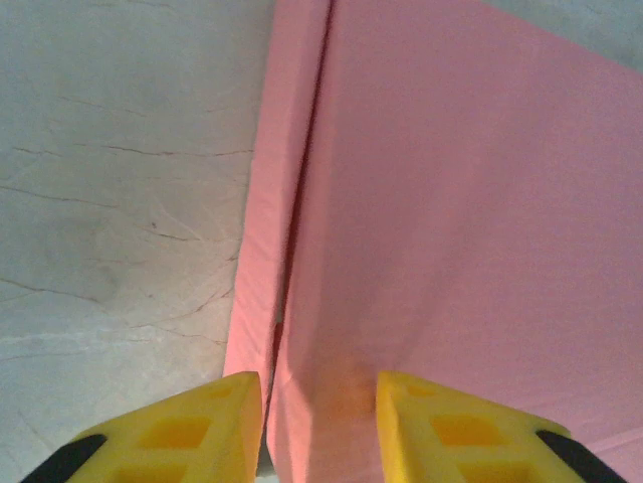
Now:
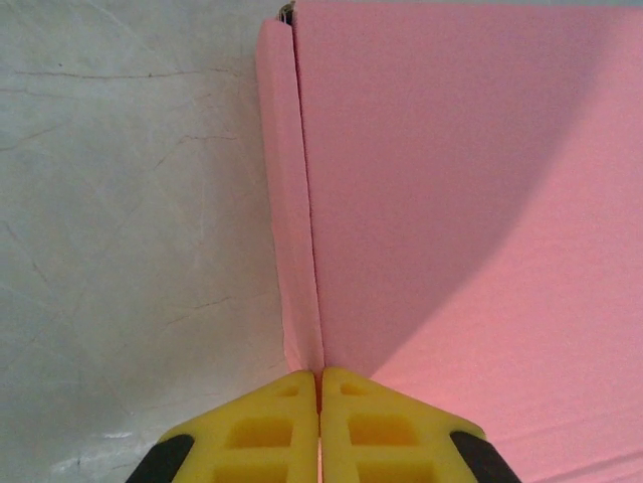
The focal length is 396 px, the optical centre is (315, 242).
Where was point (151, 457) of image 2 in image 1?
on the gripper
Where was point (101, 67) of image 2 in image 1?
out of view
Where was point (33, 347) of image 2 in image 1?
out of view
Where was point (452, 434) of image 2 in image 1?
on the gripper
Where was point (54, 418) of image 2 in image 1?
out of view
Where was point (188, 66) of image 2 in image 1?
out of view
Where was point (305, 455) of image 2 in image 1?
on the gripper
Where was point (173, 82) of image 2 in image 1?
out of view
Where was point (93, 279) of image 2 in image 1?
out of view
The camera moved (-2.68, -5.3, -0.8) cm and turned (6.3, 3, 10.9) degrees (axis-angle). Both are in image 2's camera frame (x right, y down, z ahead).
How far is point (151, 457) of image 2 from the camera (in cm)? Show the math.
Match in image 1: it moves with the camera, so can't triangulate
Depth: about 5.8 cm
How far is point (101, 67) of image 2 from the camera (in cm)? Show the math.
Match in image 1: out of view, so can't triangulate
Depth: about 8.3 cm
